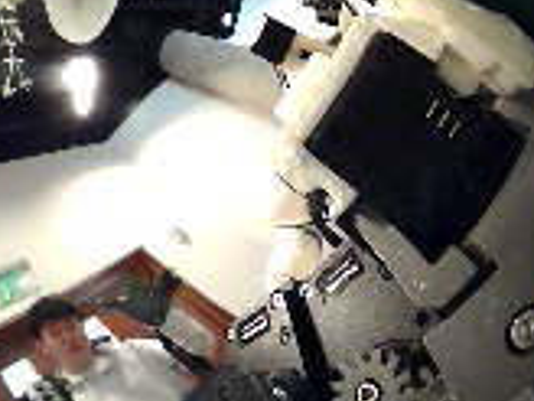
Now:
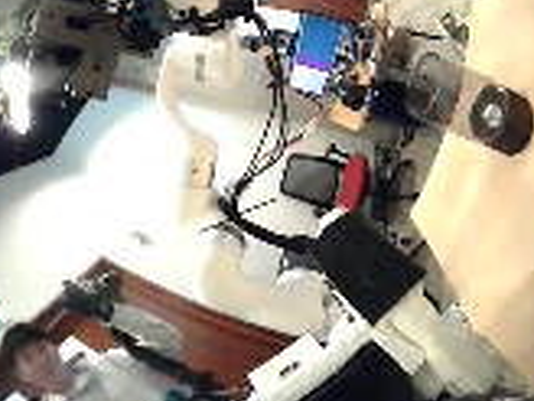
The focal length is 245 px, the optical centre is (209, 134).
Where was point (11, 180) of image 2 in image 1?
[63, 159]
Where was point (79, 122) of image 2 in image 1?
[136, 115]
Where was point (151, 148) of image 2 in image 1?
[204, 150]
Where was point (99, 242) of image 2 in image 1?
[141, 233]
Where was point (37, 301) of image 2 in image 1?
[70, 276]
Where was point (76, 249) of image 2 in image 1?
[117, 235]
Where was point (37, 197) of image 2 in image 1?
[86, 178]
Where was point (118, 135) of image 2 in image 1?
[173, 132]
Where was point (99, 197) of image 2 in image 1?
[146, 189]
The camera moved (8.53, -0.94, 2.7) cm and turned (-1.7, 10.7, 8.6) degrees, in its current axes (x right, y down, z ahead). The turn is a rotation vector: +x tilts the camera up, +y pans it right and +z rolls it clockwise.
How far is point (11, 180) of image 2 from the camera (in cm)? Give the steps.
In image 1: (63, 159)
Lens distortion: too large to triangulate
Depth by eye ≈ 204.1 cm
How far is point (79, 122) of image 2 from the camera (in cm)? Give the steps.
In image 1: (136, 115)
Lens distortion: too large to triangulate
Depth by eye ≈ 278.1 cm
